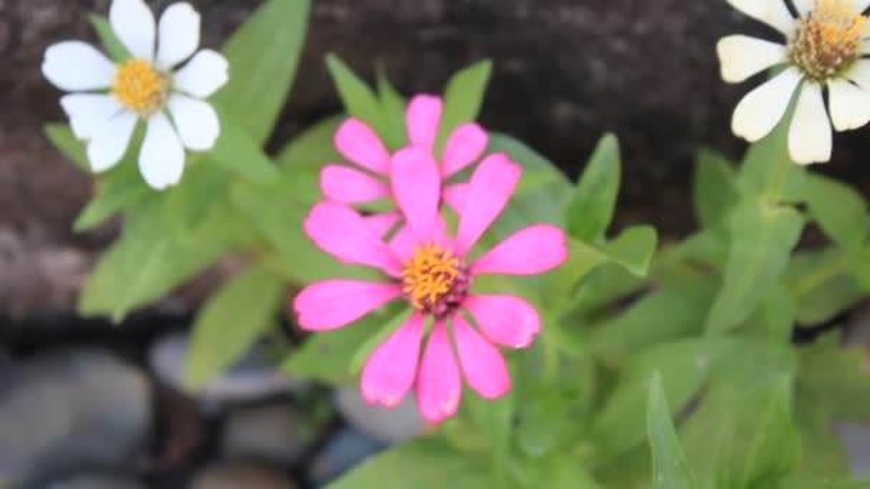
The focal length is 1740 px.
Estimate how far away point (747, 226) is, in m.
0.40
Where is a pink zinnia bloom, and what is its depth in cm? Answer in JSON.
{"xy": [431, 285], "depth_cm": 36.6}
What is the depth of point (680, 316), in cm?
45.2
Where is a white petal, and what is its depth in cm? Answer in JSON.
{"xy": [810, 127], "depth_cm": 35.9}
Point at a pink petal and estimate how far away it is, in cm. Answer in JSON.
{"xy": [341, 302], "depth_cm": 35.8}
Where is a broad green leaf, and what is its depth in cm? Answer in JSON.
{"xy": [753, 260], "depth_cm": 40.0}
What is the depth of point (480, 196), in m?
0.36
